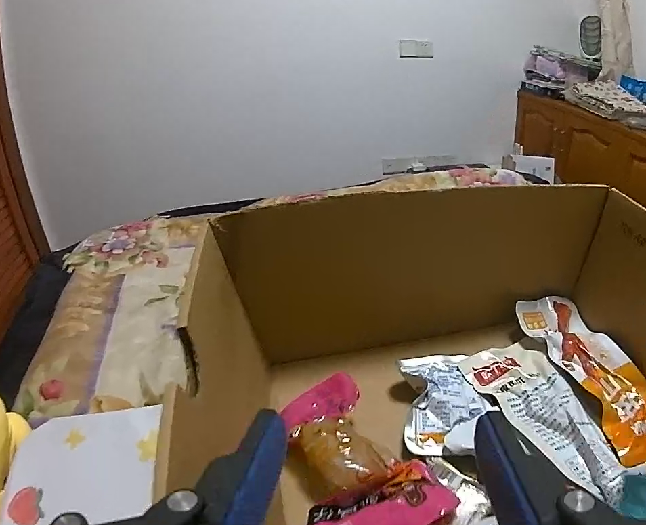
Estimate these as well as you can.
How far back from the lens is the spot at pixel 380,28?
around 1.70 metres
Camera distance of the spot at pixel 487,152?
around 2.11 metres
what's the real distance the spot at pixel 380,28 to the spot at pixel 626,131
around 1.15 metres
